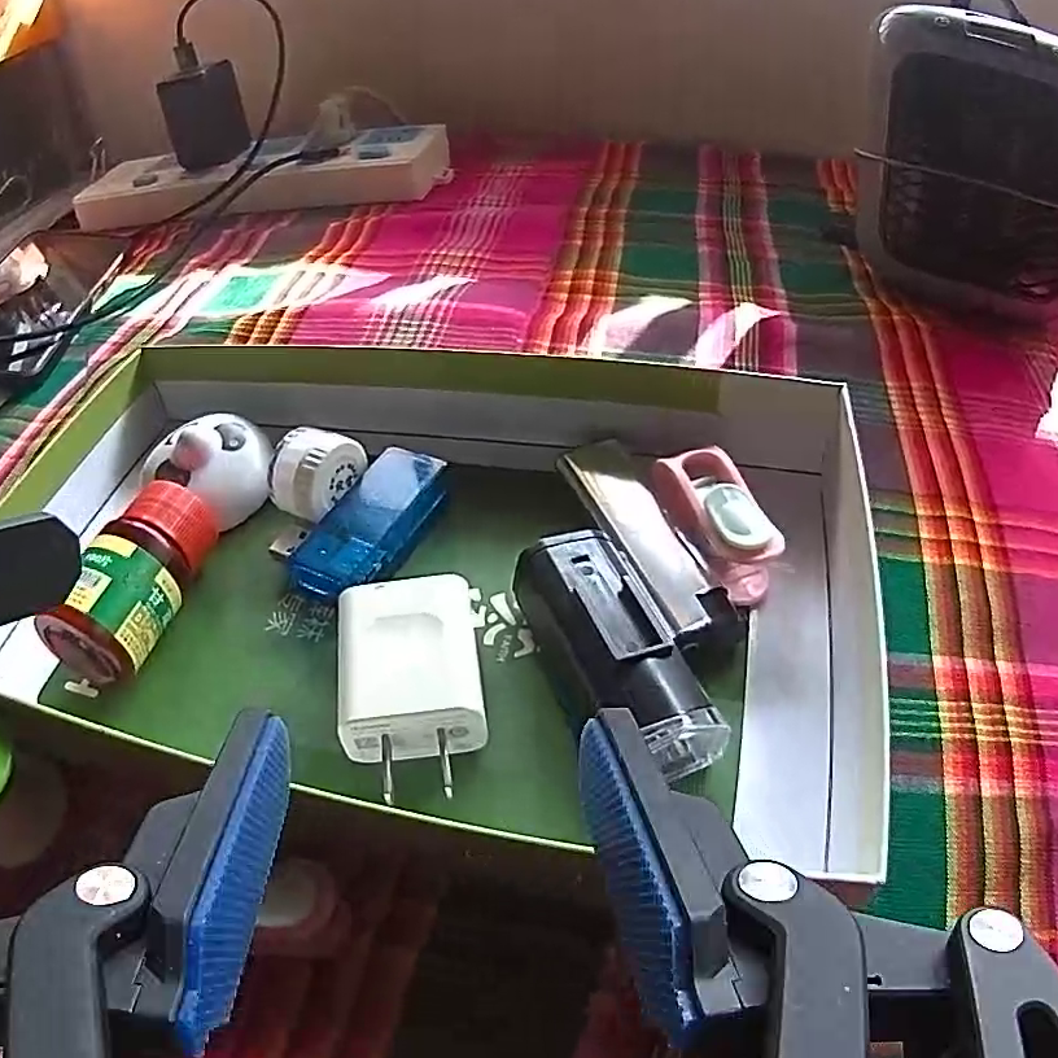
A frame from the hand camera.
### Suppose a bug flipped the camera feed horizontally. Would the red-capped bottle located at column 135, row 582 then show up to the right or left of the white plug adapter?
right

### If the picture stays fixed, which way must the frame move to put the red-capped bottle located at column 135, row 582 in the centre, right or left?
left

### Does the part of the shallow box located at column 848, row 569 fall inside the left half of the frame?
no

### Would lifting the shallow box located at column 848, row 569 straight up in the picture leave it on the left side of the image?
no

